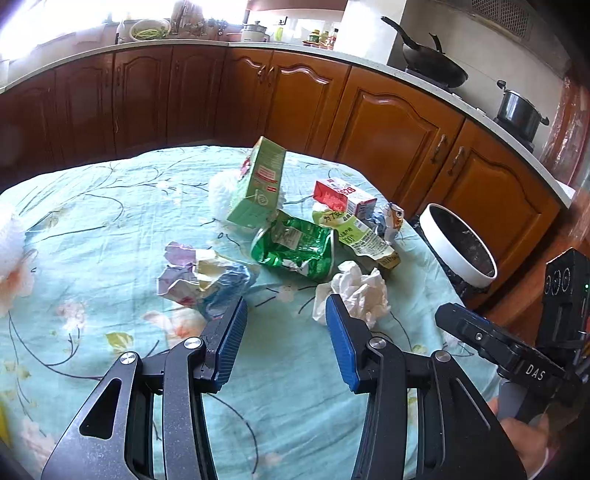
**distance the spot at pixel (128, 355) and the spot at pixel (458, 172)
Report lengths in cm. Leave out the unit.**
82.9

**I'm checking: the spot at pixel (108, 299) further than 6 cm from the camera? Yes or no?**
yes

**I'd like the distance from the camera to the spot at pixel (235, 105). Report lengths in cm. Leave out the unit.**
116.5

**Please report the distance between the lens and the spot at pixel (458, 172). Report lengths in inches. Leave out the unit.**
21.5

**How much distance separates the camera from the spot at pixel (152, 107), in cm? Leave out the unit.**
99.9

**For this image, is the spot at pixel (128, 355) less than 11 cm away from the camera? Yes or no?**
yes

